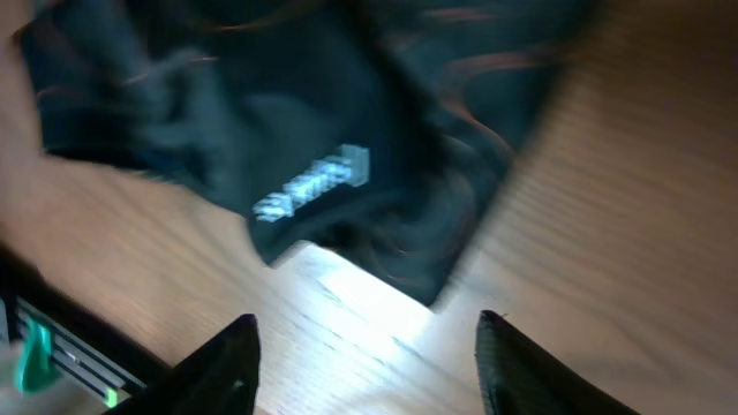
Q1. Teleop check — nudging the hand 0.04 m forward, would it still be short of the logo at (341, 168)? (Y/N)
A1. Y

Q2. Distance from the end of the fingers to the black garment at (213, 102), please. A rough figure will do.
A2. around 0.13 m

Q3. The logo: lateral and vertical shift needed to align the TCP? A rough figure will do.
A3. 0.01 m to the left / 0.02 m up

